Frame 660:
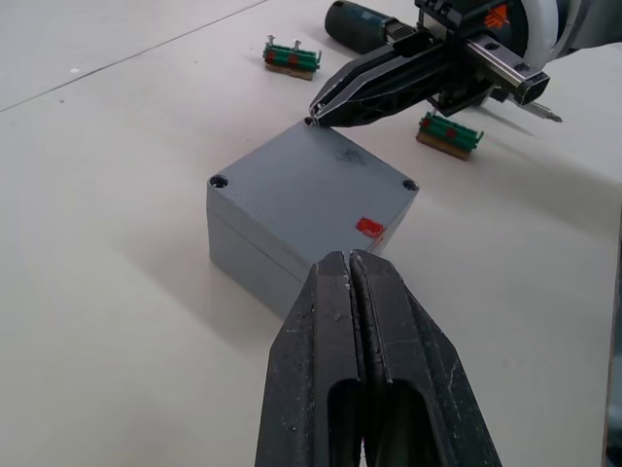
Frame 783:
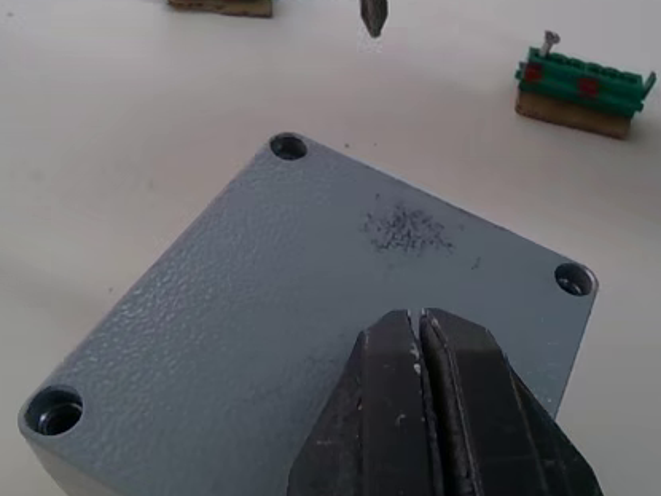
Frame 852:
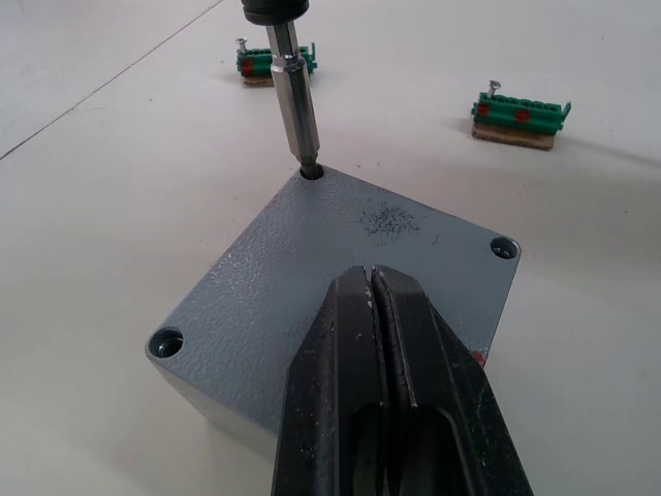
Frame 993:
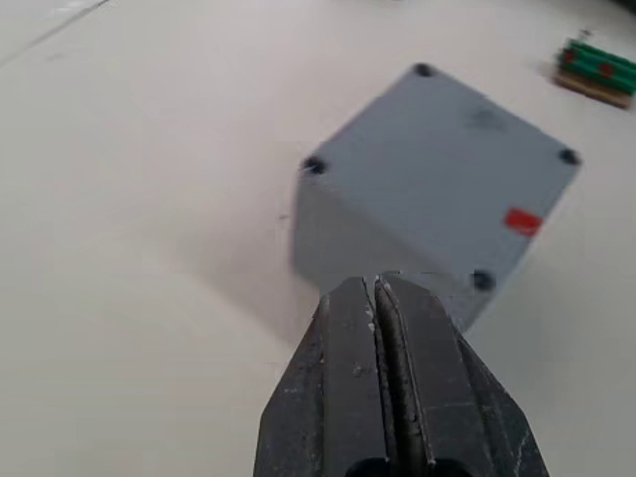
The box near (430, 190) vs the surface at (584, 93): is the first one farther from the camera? Nope.
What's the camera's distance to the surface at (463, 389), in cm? 6.4 centimeters.
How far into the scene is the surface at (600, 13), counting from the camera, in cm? 34.6 centimeters.
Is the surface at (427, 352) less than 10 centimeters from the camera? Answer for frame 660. Yep.
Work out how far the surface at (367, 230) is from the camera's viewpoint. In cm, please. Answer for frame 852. 11.9 centimeters.
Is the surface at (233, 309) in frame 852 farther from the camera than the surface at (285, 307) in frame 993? Nope.
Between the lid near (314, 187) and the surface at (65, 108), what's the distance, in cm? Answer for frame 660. 19.1 centimeters.
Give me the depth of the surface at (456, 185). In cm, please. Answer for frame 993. 18.0 centimeters.
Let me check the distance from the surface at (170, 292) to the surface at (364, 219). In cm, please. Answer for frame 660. 10.2 centimeters.
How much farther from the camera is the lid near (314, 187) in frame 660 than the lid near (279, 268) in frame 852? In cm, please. 6.8 centimeters.
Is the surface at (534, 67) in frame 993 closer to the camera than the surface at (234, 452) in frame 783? Nope.
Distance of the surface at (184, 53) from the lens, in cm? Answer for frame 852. 27.4 centimeters.
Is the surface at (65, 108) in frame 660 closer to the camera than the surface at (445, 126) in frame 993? Nope.
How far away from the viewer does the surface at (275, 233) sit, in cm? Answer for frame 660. 15.7 centimeters.
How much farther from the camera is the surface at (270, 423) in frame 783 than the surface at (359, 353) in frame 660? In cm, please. 3.2 centimeters.
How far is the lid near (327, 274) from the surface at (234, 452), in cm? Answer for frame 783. 3.6 centimeters.
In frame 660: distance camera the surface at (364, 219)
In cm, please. 17.3 centimeters.
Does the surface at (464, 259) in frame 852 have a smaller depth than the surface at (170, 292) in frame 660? Yep.
